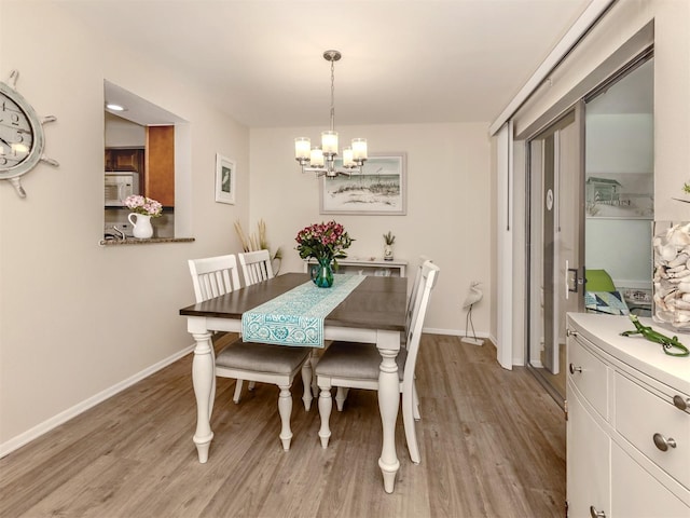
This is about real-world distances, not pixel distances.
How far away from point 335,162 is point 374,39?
193 centimetres

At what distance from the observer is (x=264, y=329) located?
1.64m

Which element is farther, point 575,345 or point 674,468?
point 575,345

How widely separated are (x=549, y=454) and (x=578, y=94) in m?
2.05

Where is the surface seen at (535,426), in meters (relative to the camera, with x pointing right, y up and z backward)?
(1.14, -1.00, -2.09)

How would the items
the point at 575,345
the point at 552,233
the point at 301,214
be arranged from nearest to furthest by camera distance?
the point at 575,345, the point at 552,233, the point at 301,214

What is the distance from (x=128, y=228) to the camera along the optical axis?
3.81m

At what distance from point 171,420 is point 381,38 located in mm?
2754

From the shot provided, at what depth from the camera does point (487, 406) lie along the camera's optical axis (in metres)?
2.36

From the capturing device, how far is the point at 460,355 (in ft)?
11.1

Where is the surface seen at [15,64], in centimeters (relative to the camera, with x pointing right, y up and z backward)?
(-170, 100, -180)

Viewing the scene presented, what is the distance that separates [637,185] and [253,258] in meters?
2.49

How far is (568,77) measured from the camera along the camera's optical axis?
2.17m

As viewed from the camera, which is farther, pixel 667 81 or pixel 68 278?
pixel 68 278

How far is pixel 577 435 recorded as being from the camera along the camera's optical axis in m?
1.21

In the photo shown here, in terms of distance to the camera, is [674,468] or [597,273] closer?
[674,468]

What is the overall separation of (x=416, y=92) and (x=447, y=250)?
175cm

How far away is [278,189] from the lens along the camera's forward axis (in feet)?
14.4

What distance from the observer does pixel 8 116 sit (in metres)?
1.76

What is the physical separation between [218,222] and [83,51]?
1816 millimetres

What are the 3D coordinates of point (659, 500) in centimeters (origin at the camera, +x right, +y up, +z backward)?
(71, -55, -79)

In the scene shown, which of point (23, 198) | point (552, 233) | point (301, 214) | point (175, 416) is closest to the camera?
point (23, 198)

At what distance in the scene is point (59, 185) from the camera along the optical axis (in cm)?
205
